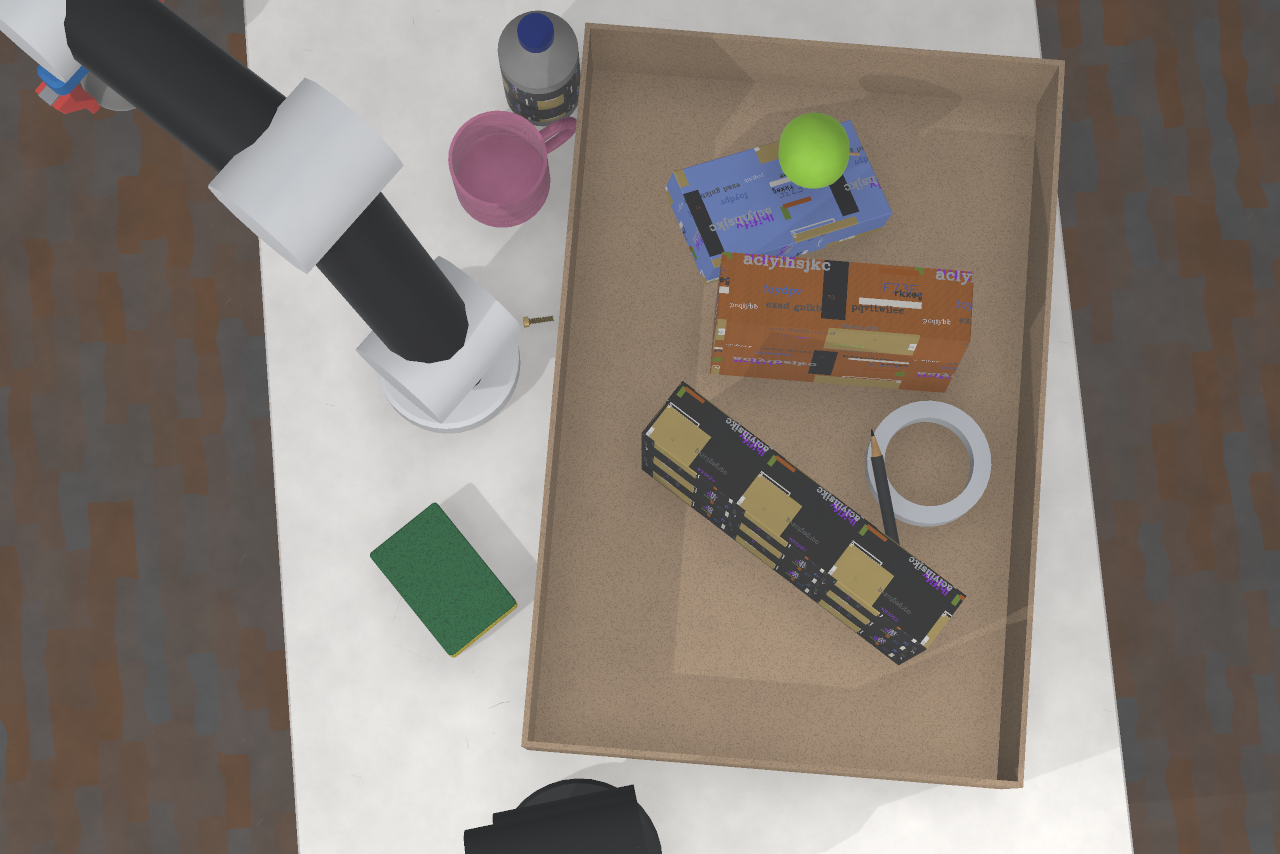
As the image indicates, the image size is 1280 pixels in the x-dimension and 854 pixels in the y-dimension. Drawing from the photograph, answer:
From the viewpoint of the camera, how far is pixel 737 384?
2135 mm

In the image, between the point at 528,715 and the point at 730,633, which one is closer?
the point at 528,715

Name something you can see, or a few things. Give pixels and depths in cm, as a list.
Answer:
- bottle (540,67): 204.2 cm

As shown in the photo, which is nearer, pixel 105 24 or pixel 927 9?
pixel 105 24

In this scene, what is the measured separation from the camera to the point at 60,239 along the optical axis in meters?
2.830

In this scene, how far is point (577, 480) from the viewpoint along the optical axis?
2.122 meters

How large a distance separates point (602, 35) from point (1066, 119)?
93.4 centimetres

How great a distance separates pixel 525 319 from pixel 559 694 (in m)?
0.323

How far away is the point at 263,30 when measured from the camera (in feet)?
7.172

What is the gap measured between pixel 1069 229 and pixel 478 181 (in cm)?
92.2

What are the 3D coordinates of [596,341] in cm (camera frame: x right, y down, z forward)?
(-3.8, -7.4, 214.0)

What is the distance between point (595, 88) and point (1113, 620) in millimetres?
965

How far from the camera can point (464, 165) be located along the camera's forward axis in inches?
85.17

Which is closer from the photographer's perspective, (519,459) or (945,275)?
(945,275)

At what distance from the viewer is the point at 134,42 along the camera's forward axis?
1.753 metres

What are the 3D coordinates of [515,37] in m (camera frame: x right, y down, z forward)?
(-0.102, -0.321, 2.039)

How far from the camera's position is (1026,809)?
6.831 feet

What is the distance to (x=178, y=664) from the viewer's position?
275.6cm
